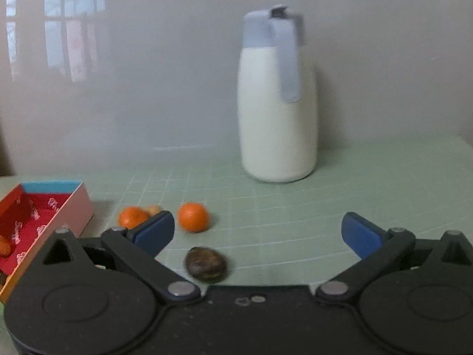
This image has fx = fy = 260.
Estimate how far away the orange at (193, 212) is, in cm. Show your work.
True size ≈ 3.6 cm
Opposite edges: (193, 202), (193, 232)
Size in pixels = 232 - 202 = 30 px
Depth = focal length × true size / size in pixels = 260 × 3.6 / 30 = 31.2 cm
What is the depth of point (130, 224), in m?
0.278
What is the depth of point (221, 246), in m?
0.288
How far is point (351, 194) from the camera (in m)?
0.367
